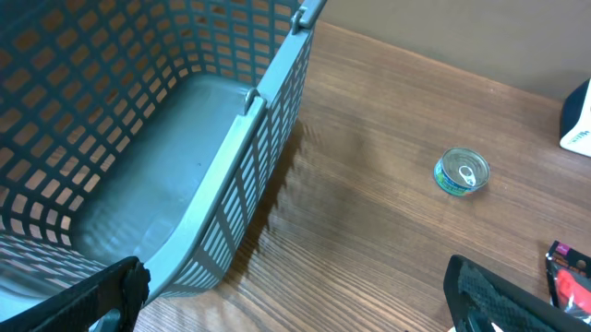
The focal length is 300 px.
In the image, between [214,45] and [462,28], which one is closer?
[214,45]

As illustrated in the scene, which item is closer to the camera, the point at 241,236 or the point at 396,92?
the point at 241,236

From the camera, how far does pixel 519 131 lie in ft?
1.80

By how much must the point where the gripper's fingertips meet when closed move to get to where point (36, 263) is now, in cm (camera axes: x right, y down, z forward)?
(-21.5, 4.7, 15.1)

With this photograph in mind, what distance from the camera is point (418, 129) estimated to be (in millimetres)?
549

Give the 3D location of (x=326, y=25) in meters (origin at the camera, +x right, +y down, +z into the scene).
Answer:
(0.071, -0.333, 0.703)

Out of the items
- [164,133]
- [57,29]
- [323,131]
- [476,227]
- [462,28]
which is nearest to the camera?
[57,29]

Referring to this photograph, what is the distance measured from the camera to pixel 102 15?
1.230 ft

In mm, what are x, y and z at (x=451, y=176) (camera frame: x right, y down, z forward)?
(241, 16, 464)

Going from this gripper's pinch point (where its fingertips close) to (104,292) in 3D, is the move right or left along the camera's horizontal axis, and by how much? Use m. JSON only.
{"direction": "left", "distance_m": 0.048}

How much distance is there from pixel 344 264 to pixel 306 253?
0.187 feet

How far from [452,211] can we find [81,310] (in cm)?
49.8

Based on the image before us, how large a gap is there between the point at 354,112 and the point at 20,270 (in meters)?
0.50

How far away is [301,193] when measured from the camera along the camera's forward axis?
48.0 cm

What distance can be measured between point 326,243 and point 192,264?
249 millimetres

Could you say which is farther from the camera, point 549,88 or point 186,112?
point 549,88

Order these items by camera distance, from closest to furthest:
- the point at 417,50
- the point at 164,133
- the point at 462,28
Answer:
the point at 164,133 < the point at 462,28 < the point at 417,50

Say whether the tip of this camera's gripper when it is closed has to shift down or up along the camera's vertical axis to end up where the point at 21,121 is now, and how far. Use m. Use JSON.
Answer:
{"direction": "up", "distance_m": 0.083}

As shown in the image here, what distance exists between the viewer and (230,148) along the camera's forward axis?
0.18 meters

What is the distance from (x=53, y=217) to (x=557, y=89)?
88.8 cm

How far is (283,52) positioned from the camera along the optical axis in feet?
0.80

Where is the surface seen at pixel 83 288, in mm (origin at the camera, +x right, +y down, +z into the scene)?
(-51, 29, 72)

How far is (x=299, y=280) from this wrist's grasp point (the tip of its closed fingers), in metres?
0.34

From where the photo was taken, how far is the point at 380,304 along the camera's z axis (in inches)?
15.66

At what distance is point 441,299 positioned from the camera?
0.40 m

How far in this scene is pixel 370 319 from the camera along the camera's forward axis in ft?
1.27

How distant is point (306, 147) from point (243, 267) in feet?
0.74
